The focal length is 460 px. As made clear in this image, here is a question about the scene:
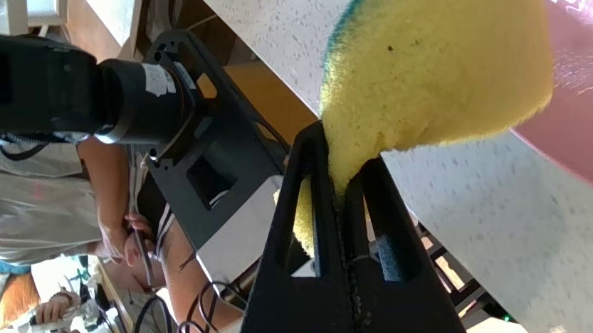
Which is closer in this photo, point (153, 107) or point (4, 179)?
point (153, 107)

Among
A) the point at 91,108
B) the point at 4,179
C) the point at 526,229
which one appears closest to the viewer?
the point at 526,229

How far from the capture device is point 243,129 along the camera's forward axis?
479 millimetres

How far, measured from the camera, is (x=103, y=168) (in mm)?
1067

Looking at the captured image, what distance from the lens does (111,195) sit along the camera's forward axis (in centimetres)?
109.9

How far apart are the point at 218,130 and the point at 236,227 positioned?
107 mm

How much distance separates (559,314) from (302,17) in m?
0.264

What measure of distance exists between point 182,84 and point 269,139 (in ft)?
0.378

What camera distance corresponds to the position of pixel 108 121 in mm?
445

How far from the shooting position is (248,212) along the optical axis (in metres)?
0.464

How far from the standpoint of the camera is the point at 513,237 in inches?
10.76

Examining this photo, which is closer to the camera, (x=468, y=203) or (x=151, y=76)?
(x=468, y=203)

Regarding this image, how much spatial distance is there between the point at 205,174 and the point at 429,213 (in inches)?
10.75

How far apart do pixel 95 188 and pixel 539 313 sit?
1033 mm

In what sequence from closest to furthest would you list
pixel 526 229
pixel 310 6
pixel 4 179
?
pixel 526 229
pixel 310 6
pixel 4 179

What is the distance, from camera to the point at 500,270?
0.285 m

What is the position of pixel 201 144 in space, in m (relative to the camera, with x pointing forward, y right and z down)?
(0.509, -0.105, -0.025)

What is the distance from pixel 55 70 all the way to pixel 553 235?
39.0cm

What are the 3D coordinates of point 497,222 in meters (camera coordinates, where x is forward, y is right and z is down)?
(0.278, 0.121, 0.033)

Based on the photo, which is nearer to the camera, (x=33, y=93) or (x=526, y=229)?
(x=526, y=229)

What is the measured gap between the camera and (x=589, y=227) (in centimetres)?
24.1

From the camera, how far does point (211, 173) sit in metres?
0.502

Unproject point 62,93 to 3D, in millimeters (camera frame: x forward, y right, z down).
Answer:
(391, -202, -63)
